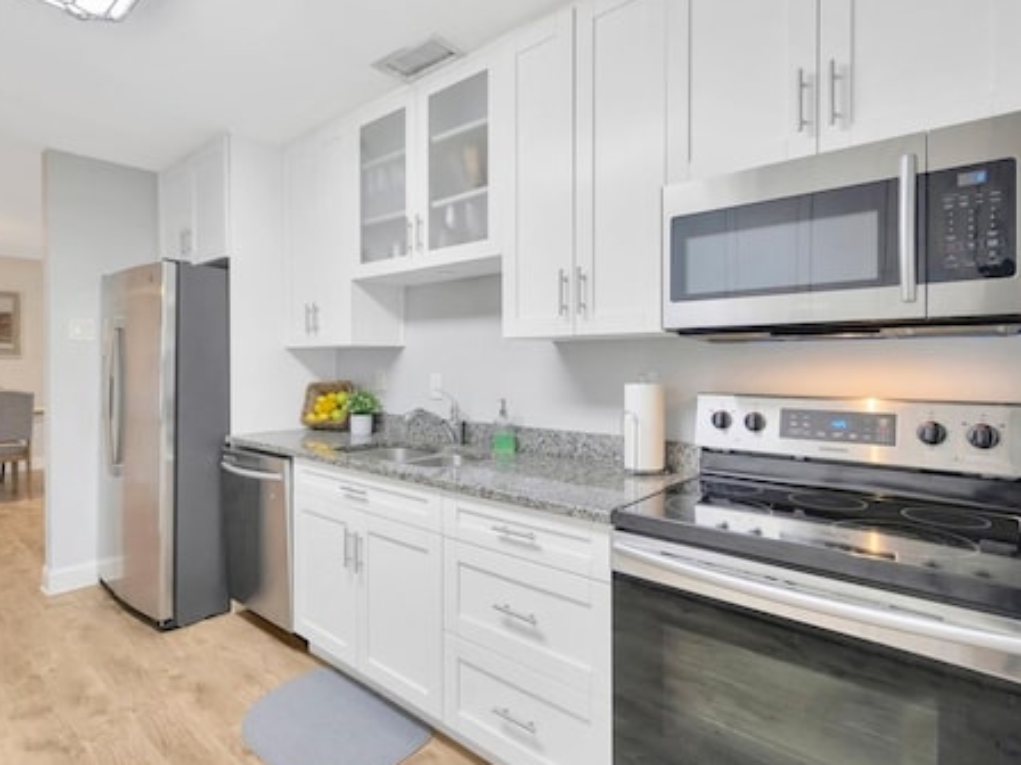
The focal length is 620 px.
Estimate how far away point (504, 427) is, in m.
2.48
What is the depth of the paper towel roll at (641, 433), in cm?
196.7
